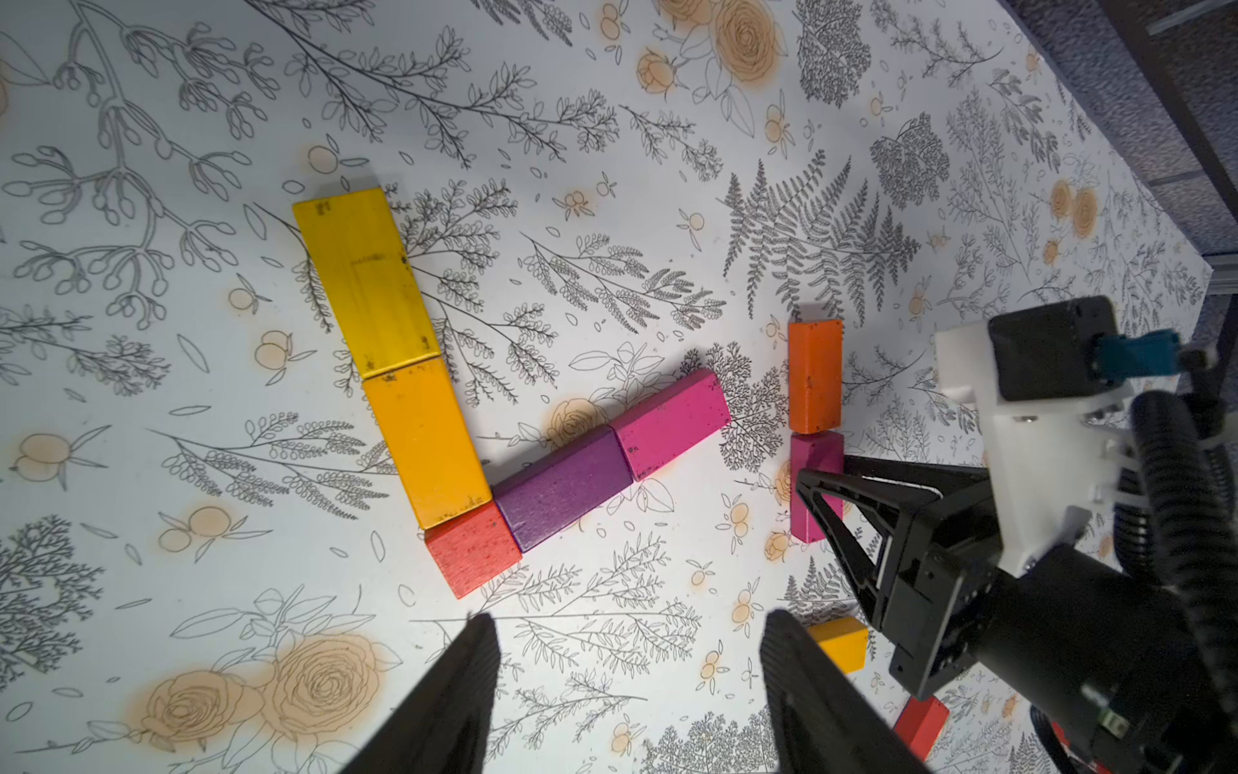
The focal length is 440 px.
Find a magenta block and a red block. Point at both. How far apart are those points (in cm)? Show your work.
Magenta block: pixel (677, 417), depth ≈ 21.6 cm
Red block: pixel (471, 544), depth ≈ 18.2 cm
Difference in the image plane ≈ 10.2 cm
Depth difference = 21.6 - 18.2 = 3.4 cm
Total distance = √(difference in the image plane² + depth difference²) = √(10.2² + 3.4²) = 10.8 cm
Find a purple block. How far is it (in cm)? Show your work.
Pixel: (574, 479)
Edges: (506, 521), (622, 452)
Size in pixels = √((622 - 506)² + (521 - 452)²) = 135 px
True size ≈ 5.9 cm
Depth = focal length · true size / size in pixels = 440 · 5.9 / 135 = 19.2 cm
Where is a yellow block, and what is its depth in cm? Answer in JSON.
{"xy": [354, 246], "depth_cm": 15.4}
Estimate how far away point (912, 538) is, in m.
0.18
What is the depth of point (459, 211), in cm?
17.9
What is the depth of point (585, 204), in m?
0.20
